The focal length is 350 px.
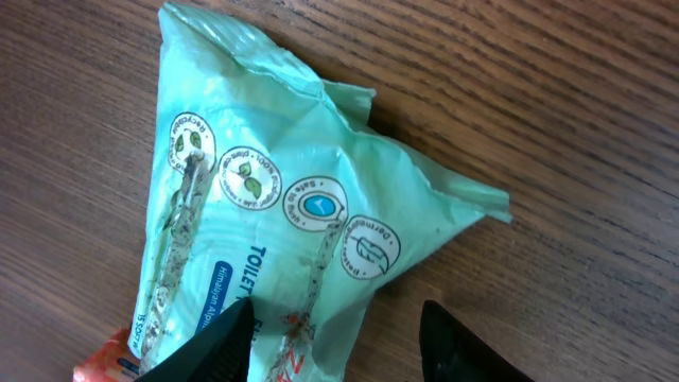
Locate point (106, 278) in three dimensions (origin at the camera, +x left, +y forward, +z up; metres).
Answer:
(0.098, 0.145, -0.038)

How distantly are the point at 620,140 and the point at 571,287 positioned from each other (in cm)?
4.2

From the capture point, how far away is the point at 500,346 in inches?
4.26

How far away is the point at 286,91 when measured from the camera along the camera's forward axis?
0.079 meters

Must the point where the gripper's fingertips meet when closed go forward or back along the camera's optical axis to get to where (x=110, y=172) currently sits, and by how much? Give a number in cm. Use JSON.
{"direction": "forward", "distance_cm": 2.6}

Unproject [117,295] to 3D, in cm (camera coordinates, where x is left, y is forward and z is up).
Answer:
(9.5, 14.8, -4.6)

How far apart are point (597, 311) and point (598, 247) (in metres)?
0.021

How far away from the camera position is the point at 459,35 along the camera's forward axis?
0.077 meters

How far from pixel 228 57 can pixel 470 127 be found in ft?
0.199

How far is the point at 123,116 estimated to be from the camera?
0.110 metres

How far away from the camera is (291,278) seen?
0.282ft

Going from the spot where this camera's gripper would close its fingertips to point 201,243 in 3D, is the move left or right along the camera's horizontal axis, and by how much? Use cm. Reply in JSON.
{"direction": "left", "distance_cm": 3.5}

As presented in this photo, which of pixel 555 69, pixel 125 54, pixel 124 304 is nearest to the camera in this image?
pixel 555 69

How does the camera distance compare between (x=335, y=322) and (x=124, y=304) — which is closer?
(x=335, y=322)

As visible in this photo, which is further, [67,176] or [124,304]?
[124,304]

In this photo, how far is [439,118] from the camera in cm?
8.5

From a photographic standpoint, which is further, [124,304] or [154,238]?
[124,304]

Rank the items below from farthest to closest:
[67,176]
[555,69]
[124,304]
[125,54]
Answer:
1. [124,304]
2. [67,176]
3. [125,54]
4. [555,69]

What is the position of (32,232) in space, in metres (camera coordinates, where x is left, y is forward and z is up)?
(0.130, 0.146, -0.018)

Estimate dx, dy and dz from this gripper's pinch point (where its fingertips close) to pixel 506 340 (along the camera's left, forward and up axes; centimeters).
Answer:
(-5.3, 1.2, -1.2)

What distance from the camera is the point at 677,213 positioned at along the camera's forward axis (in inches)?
3.18

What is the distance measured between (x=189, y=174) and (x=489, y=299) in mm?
92

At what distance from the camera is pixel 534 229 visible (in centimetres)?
9.1

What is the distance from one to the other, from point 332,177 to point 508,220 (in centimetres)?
4.8

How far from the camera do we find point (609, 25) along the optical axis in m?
0.070

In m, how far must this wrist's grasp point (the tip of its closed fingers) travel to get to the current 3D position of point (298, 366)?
0.018

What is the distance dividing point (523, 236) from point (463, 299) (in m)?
0.027
